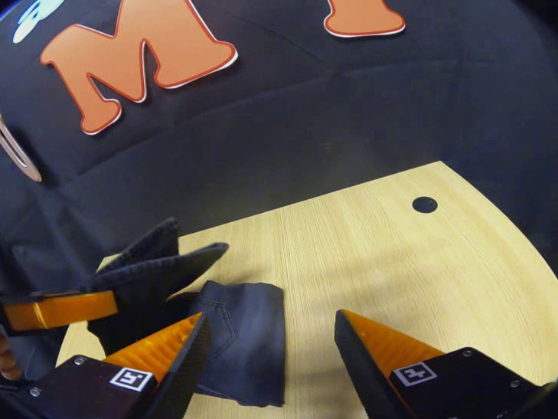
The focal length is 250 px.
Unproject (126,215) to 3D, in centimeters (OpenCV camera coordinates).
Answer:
(-43.1, 1.8, 60.2)

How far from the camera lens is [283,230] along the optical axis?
0.555 meters

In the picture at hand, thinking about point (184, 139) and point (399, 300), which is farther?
point (184, 139)

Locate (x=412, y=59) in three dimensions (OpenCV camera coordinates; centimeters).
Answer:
(26.3, -32.8, 33.8)

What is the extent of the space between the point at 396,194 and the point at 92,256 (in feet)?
3.423

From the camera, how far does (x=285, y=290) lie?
41.0cm

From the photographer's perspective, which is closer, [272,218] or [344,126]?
[344,126]

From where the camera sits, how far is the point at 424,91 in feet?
1.283

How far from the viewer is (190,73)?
34.4 centimetres

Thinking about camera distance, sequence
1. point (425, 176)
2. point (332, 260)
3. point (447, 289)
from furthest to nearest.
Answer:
point (425, 176), point (332, 260), point (447, 289)

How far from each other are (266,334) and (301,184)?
37.6 cm

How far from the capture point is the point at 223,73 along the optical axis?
13.91 inches

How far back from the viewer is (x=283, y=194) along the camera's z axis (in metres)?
0.586

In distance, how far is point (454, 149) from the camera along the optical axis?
1.673 ft

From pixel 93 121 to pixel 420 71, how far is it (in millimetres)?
681

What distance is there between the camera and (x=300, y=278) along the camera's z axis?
16.76 inches

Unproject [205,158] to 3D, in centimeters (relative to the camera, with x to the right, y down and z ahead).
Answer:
(-15.3, -12.3, 48.9)

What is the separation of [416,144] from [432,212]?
192 millimetres

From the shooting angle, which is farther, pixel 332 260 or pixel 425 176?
pixel 425 176

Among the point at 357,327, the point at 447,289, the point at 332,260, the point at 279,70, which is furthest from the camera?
the point at 332,260

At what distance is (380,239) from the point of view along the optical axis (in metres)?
0.430

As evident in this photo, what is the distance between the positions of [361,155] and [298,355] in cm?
45.8

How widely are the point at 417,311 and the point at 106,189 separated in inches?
28.81
